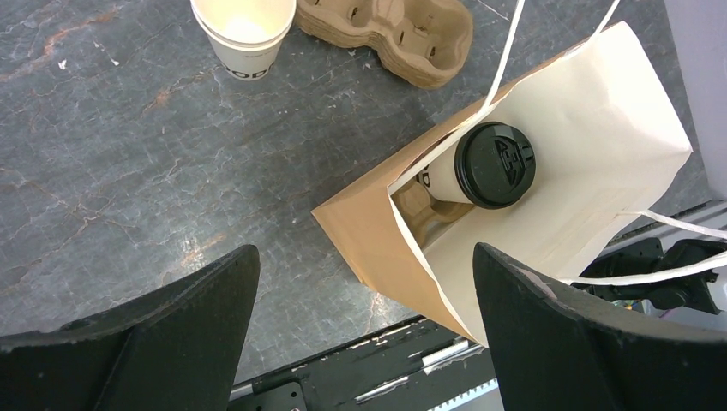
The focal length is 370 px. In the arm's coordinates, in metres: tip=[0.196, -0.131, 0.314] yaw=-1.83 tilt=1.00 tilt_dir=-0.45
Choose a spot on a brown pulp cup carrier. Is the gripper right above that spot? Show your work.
Brown pulp cup carrier: pixel (415, 30)
Spot straight below the gripper: (293, 245)
Error right in the picture ~ 0.145 m
Error up in the picture ~ 0.270 m
Picture right, in the arm's axes = (cos(yaw), sin(yaw)) = (cos(-1.83), sin(-1.83)) = (-0.256, -0.967)
Picture up, in the arm's axes = (-sin(yaw), cos(yaw)) = (0.967, -0.256)
Move = error right * picture right + error up * picture up = 0.145 * (-0.256, -0.967) + 0.270 * (0.967, -0.256) = (0.224, -0.209) m
Goal = tip + move = (0.196, -0.131) + (0.224, -0.209) = (0.420, -0.340) m
Distance to move = sqrt(0.224**2 + (-0.209)**2) = 0.306 m
Lined up (within 0.02 m)? 0.306 >= 0.02, so no
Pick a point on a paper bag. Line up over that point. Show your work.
Paper bag: pixel (589, 107)
Spot straight below the gripper: (293, 245)
Error right in the picture ~ 0.215 m
Error up in the picture ~ 0.112 m
Picture right, in the arm's axes = (cos(yaw), sin(yaw)) = (cos(-1.83), sin(-1.83)) = (-0.256, -0.967)
Picture up, in the arm's axes = (-sin(yaw), cos(yaw)) = (0.967, -0.256)
Move = error right * picture right + error up * picture up = 0.215 * (-0.256, -0.967) + 0.112 * (0.967, -0.256) = (0.053, -0.237) m
Goal = tip + move = (0.196, -0.131) + (0.053, -0.237) = (0.249, -0.368) m
Distance to move = sqrt(0.053**2 + (-0.237)**2) = 0.243 m
Lined up before the move (within 0.02 m)? 0.243 >= 0.02, so no
